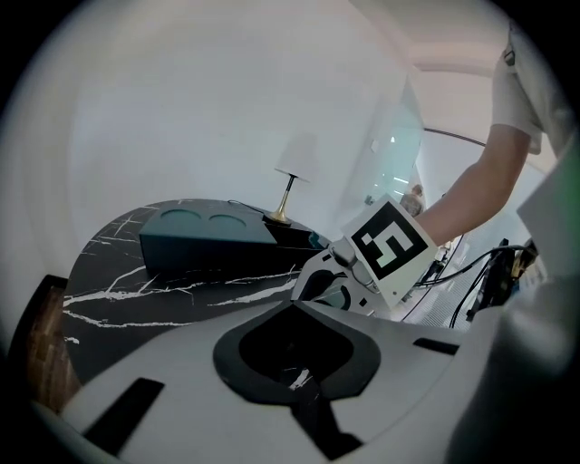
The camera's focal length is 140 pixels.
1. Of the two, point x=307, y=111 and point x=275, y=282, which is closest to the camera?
Point x=275, y=282.
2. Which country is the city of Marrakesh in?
Morocco
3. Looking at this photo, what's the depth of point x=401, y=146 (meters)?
About 1.041 m.
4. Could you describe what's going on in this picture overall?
A wide, fisheye-style view shows a dark table with white veining, holding a long dark teal object and a small lamp, against a pale wall. On the right, a person's bare arm reaches in near a white device carrying a square black-and-white marker.
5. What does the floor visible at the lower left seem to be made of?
Wood, or something wood-look
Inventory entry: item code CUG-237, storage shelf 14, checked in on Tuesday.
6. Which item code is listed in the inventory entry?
The item code listed is CUG-237.
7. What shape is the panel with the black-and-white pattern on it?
The patterned panel is square.
